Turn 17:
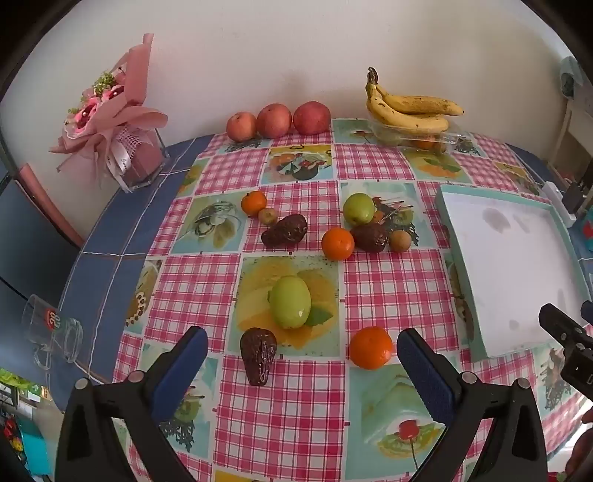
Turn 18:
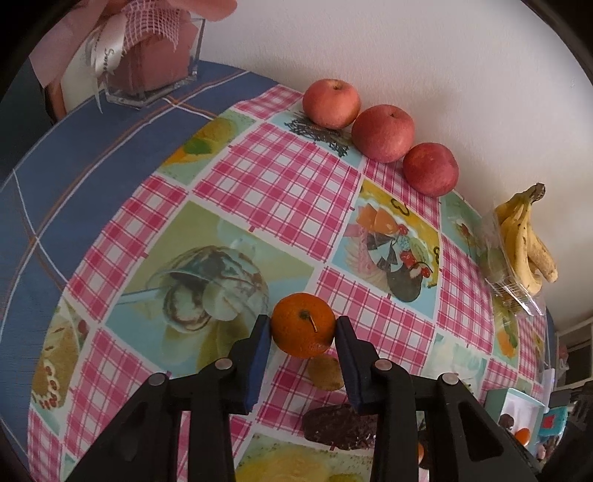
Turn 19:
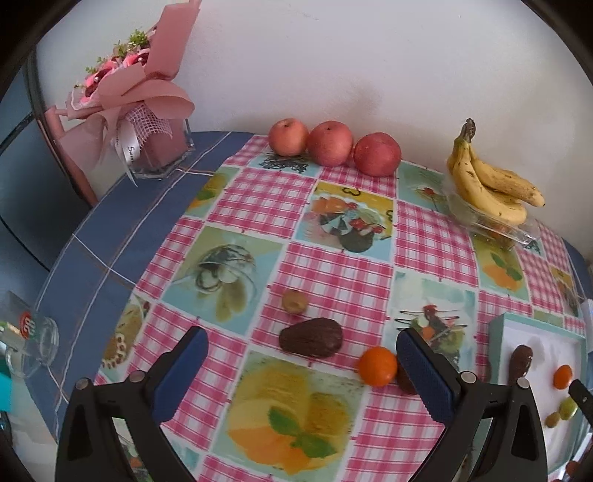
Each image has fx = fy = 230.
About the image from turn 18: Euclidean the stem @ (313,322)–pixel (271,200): 11.2 cm.
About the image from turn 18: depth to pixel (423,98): 22.6 cm.
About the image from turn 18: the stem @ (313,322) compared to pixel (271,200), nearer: The stem @ (313,322).
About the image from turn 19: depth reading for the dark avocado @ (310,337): 18.2 cm.
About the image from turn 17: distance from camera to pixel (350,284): 24.0 cm.
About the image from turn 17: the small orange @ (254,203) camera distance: 29.2 cm.
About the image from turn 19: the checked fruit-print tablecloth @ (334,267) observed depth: 24.9 cm.
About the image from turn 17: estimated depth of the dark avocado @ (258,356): 18.5 cm.
